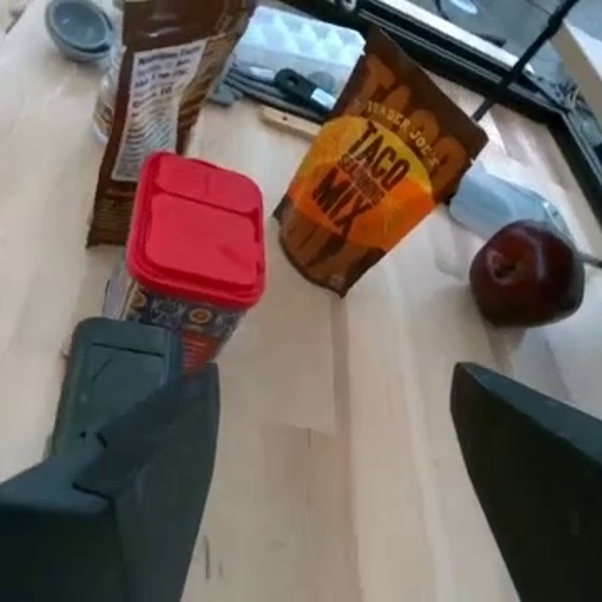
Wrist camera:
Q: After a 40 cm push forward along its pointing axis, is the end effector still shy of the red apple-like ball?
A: No.
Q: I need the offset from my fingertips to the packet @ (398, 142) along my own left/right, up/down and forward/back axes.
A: Right: 4 cm, up: 3 cm, forward: 18 cm.
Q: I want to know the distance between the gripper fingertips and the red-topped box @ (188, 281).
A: Around 8 cm.
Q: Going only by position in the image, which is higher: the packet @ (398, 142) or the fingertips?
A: The packet @ (398, 142).
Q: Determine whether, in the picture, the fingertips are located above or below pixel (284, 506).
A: Above.
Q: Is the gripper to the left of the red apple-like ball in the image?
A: Yes.
